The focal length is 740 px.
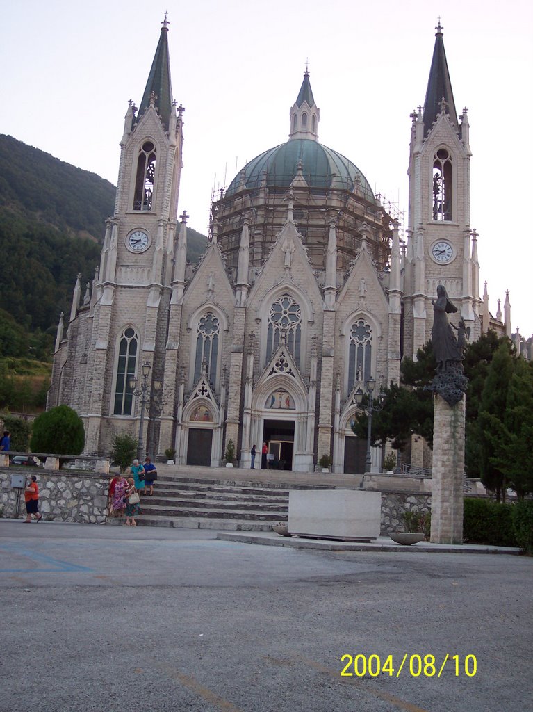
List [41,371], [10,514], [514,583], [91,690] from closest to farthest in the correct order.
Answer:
[91,690], [514,583], [10,514], [41,371]

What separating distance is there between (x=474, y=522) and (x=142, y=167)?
31.7 meters

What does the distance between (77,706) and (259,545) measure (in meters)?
9.58

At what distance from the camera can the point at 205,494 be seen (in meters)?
23.7

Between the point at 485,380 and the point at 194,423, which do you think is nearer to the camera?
the point at 485,380

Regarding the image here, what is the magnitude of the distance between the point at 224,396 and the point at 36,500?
19.9 m

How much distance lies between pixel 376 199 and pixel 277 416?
18985 mm

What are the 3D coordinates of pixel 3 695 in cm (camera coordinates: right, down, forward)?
(-135, 175, 383)

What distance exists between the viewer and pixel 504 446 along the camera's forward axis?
1809 cm

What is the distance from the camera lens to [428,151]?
41312 millimetres

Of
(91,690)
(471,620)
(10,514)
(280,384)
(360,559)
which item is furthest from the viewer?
(280,384)

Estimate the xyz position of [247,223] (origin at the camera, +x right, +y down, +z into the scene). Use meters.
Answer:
(-1.01, -7.11, 39.88)

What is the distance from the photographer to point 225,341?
128 feet

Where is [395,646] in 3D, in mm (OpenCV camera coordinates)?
(908, 2048, 5238)

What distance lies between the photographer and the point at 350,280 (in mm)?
39125

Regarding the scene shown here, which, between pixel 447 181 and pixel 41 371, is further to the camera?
pixel 41 371

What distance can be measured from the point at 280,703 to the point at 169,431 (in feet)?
110

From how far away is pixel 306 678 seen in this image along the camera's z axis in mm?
4348

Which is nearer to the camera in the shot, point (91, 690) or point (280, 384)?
point (91, 690)

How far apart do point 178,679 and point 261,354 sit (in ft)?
114

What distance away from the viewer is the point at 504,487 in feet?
71.8

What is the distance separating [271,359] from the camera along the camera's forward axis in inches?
1500

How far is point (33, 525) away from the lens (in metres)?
16.7
